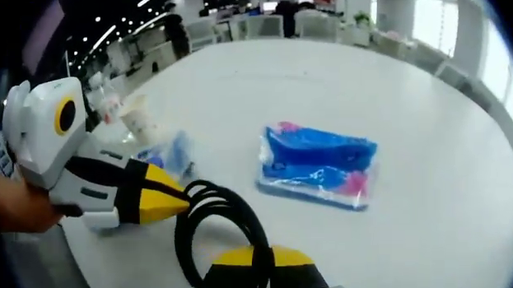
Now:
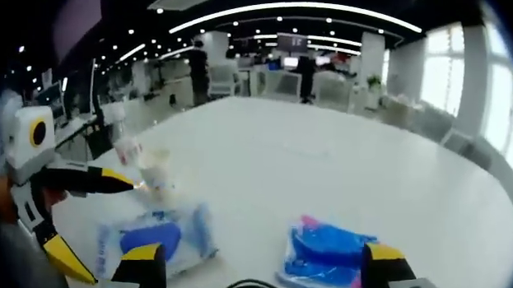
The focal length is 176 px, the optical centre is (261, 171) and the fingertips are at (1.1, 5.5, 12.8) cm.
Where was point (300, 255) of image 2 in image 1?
[279, 156]
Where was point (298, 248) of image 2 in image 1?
[275, 149]
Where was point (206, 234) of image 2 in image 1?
[183, 154]
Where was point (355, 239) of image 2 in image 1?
[341, 139]
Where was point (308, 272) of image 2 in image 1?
[290, 175]
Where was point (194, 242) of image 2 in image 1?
[174, 166]
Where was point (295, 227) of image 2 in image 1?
[269, 127]
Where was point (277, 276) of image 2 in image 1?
[256, 183]
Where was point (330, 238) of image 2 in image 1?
[311, 137]
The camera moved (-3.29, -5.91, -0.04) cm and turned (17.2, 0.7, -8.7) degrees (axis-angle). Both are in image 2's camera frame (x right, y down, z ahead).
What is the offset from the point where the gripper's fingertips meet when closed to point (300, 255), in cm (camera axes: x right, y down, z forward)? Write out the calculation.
In image 1: (279, 156)
Lens distortion: too large to triangulate
Depth by eye ≈ 19.9 cm
Right of the camera ≈ 4.9 cm
Down from the camera ≈ 10.5 cm
Offset = (right, down, depth) − fingertips = (4.9, 10.5, 19.9) − (1.1, 5.5, 12.8) = (3.8, 5.0, 7.1) cm
Would the fingertips close on that exact spot? no
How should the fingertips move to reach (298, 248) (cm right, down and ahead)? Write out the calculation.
In image 1: (275, 149)
Lens distortion: too large to triangulate
Depth by eye ≈ 19.9 cm
Right of the camera ≈ 4.5 cm
Down from the camera ≈ 9.5 cm
Offset = (right, down, depth) − fingertips = (4.5, 9.5, 19.9) − (1.1, 5.5, 12.8) = (3.4, 4.0, 7.1) cm
Would the fingertips close on that exact spot? no
